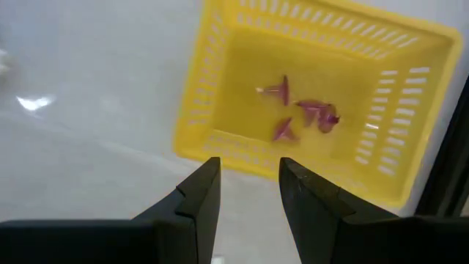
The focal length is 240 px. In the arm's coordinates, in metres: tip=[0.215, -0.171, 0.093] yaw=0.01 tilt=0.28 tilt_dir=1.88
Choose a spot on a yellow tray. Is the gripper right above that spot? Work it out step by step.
Yellow tray: pixel (219, 143)
Spot straight below the gripper: (255, 147)
Offset right in the image: about -0.027 m
Offset up in the image: about 0.003 m
Image right, in the arm's axes = (cos(yaw), sin(yaw)) = (cos(0.01), sin(0.01)) = (1.000, 0.010)
Image up, in the arm's axes = (-sin(yaw), cos(yaw)) = (-0.010, 1.000)
Move = offset right * image right + offset up * image up = -0.027 * (1.000, 0.010) + 0.003 * (-0.010, 1.000) = (-0.027, 0.003) m
New position = tip + move = (0.215, -0.171) + (-0.027, 0.003) = (0.188, -0.168) m
Distance to move = sqrt((-0.027)^2 + 0.003^2) = 0.027 m
Lined up (within 0.02 m)? 0.027 >= 0.02, so no
